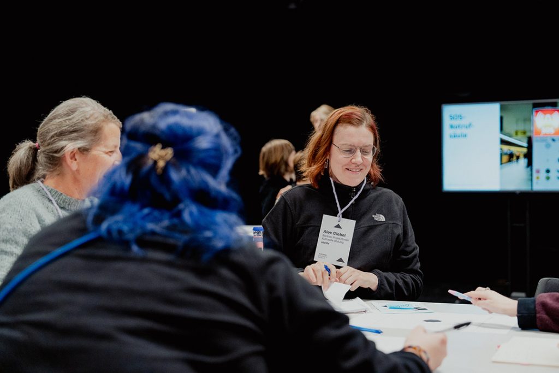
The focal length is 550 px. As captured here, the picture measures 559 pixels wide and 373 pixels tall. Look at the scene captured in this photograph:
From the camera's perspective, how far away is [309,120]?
667 cm

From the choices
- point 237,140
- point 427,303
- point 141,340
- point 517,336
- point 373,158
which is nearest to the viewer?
point 141,340

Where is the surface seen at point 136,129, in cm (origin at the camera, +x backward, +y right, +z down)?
(-98, -26, -10)

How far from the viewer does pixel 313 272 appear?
6.71 ft

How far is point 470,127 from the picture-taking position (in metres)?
5.25

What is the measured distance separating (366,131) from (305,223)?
0.48 m

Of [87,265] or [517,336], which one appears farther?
[517,336]

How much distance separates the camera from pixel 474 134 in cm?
524

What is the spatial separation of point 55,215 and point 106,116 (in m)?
0.42

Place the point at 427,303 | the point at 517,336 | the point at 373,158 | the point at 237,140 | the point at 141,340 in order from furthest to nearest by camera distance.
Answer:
the point at 373,158 → the point at 427,303 → the point at 517,336 → the point at 237,140 → the point at 141,340

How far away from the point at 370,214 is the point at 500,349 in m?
0.97

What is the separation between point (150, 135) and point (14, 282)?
0.33 metres

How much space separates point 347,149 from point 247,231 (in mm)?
1451

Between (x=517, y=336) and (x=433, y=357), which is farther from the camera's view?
(x=517, y=336)

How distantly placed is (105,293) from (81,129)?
4.35 ft

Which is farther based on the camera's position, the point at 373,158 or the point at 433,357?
the point at 373,158

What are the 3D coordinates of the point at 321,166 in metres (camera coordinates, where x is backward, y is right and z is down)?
(-2.45, 0.19, -0.09)

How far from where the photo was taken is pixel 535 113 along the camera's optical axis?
502 cm

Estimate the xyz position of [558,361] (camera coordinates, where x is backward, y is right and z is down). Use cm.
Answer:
(-137, 70, 44)

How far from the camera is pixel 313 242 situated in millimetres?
2334

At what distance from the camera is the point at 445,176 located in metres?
5.40

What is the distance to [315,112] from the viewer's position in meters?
4.38

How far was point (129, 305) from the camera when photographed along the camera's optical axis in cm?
84
